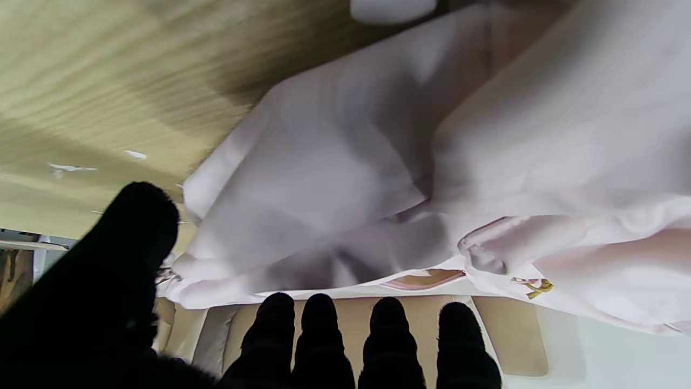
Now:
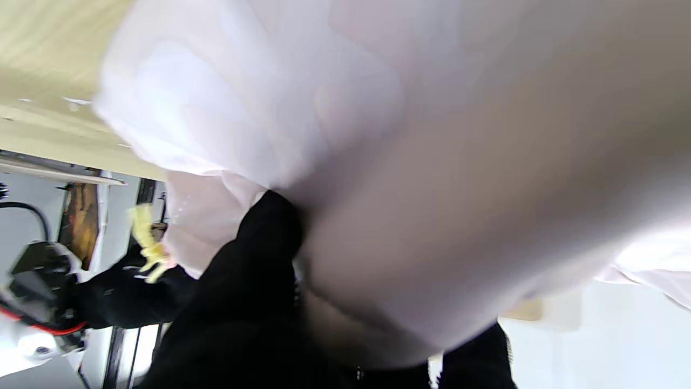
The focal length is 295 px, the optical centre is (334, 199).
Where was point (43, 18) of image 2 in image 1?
[78, 80]
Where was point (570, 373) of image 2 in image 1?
out of view
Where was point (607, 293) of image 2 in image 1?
[605, 339]
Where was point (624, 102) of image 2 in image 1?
out of view
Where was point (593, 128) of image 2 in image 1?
out of view
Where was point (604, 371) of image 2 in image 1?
out of view
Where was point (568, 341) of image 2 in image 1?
out of view
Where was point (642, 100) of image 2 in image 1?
out of view
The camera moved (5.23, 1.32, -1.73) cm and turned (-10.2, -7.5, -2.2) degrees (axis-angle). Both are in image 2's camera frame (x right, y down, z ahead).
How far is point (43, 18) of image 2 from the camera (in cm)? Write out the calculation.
Match in image 1: (78, 80)
Lens distortion: too large to triangulate
Depth by eye ≈ 13.6 cm
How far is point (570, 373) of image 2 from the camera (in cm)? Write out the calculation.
Match in image 1: out of view, so can't triangulate
Depth by eye ≈ 41.8 cm
